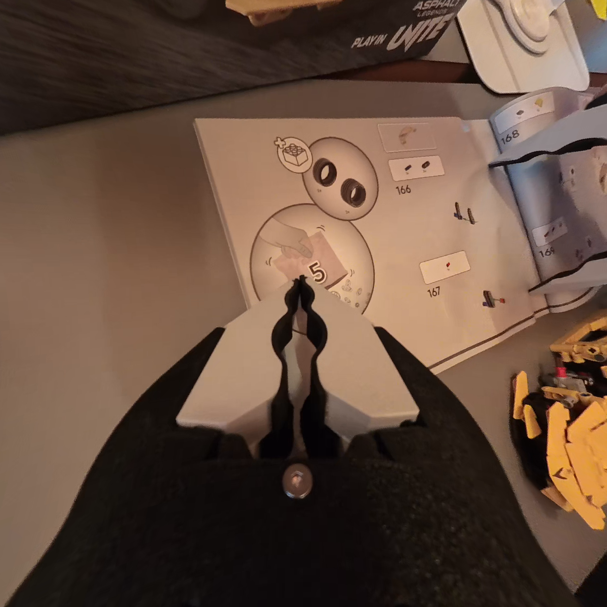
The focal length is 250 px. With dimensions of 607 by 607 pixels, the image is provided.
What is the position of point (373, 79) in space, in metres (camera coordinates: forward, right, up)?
(0.202, 0.055, 0.177)

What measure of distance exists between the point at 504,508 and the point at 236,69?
0.207 meters

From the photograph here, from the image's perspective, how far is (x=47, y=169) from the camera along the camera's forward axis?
12.1 centimetres

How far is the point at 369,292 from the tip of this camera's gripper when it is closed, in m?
0.050

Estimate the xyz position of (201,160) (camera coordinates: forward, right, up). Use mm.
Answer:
(147, -59, 83)

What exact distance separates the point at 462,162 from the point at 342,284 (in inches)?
6.01

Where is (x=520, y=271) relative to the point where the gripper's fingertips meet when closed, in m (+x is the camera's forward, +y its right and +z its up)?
(0.070, 0.190, 0.014)

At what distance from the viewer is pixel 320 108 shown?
17.9 centimetres

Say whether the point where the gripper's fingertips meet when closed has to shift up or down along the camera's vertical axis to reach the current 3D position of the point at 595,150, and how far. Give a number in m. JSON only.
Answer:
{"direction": "up", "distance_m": 0.149}

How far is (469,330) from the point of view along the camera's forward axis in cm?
19.9

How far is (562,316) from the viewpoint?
0.252 meters

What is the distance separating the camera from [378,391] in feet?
0.236

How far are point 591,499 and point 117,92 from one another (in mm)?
385

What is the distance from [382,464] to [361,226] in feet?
0.504

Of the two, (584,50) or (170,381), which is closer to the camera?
(170,381)

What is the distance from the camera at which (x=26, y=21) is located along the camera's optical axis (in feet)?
0.285

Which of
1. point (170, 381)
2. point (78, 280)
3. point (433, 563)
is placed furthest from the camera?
point (78, 280)

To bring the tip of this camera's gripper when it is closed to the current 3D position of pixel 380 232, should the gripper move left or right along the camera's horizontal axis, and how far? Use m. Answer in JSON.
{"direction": "right", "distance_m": 0.055}

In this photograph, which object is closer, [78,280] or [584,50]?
[78,280]

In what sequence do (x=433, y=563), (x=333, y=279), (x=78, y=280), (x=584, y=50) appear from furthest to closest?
(x=584, y=50), (x=333, y=279), (x=78, y=280), (x=433, y=563)

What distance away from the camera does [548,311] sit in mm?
240

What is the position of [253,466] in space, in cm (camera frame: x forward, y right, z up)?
(5.2, -1.0, -3.3)

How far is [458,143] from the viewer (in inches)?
8.40

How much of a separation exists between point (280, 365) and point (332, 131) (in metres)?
0.172

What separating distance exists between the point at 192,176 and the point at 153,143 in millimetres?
25

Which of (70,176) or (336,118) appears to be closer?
(70,176)

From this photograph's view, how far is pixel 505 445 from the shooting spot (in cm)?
20.5
